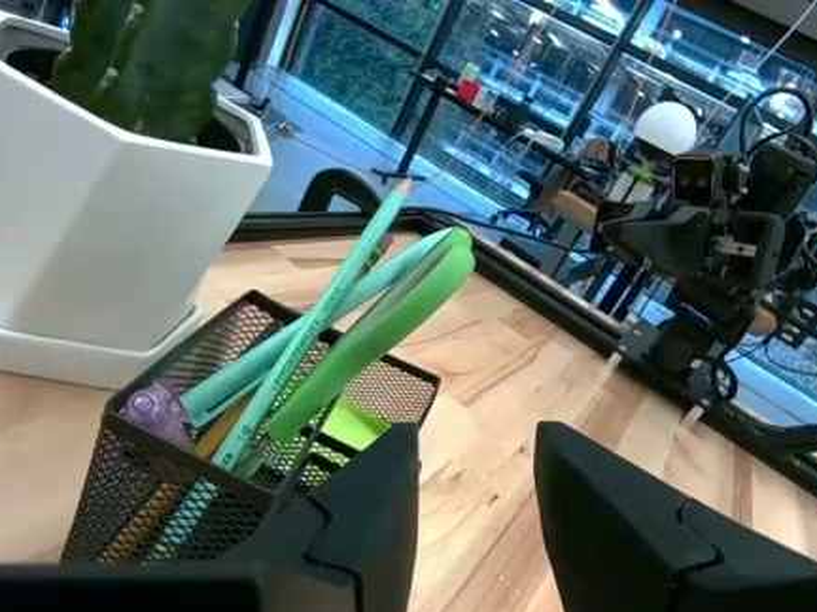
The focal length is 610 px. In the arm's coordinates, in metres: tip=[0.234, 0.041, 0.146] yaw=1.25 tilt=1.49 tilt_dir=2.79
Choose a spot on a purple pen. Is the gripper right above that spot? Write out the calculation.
Purple pen: at (154, 412)
Going straight down, the gripper lands: below the image
Gap right in the image ≈ -0.068 m
Gap up in the image ≈ 0.071 m
Image right, in the arm's axes = (cos(yaw), sin(yaw)) = (cos(1.25), sin(1.25)) = (0.315, 0.949)
Image up, in the arm's axes = (-sin(yaw), cos(yaw)) = (-0.949, 0.315)
Move = gap right × image right + gap up × image up = -0.068 × (0.315, 0.949) + 0.071 × (-0.949, 0.315) = (-0.089, -0.042) m
Goal = tip + move = (0.234, 0.041) + (-0.089, -0.042) = (0.145, -0.001) m
Length of the move = √((-0.089)² + (-0.042)²) = 0.098 m
Lined up (within 0.02 m)? 0.098 ≥ 0.02, so no
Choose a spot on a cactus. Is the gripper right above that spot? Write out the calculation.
Cactus: at (150, 53)
Going straight down, the gripper lands: below the image
Gap right in the image ≈ -0.148 m
Gap up in the image ≈ 0.202 m
Image right, in the arm's axes = (cos(yaw), sin(yaw)) = (cos(1.25), sin(1.25)) = (0.315, 0.949)
Image up, in the arm's axes = (-sin(yaw), cos(yaw)) = (-0.949, 0.315)
Move = gap right × image right + gap up × image up = -0.148 × (0.315, 0.949) + 0.202 × (-0.949, 0.315) = (-0.238, -0.077) m
Goal = tip + move = (0.234, 0.041) + (-0.238, -0.077) = (-0.004, -0.036) m
Length of the move = √((-0.238)² + (-0.077)²) = 0.250 m
Lined up (within 0.02 m)? 0.250 ≥ 0.02, so no
